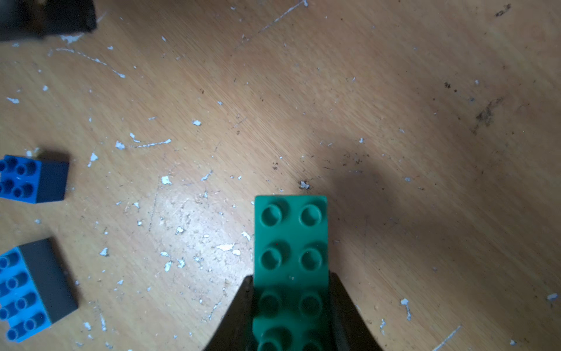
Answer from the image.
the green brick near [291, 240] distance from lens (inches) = 3.2
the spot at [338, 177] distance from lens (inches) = 6.2
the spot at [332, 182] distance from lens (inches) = 6.2
